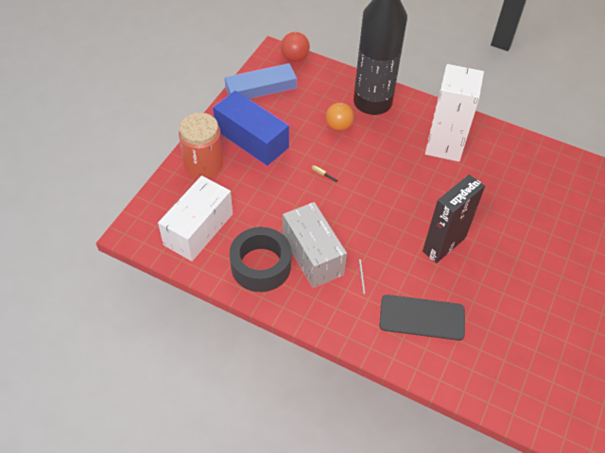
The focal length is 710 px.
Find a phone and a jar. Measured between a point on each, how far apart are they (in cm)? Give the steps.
Phone: at (423, 317), depth ≈ 126.6 cm
Jar: at (200, 145), depth ≈ 136.5 cm
Difference in the image plane ≈ 51.7 cm
Depth difference = 136.5 - 126.6 = 9.9 cm
Straight-line distance = sqrt(difference in the image plane^2 + depth difference^2) = sqrt(51.7^2 + 9.9^2) = 52.6 cm
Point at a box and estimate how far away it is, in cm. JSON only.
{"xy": [453, 218], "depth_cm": 123.0}
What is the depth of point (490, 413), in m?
1.175
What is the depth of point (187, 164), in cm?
142.0
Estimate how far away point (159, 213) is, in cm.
139.5
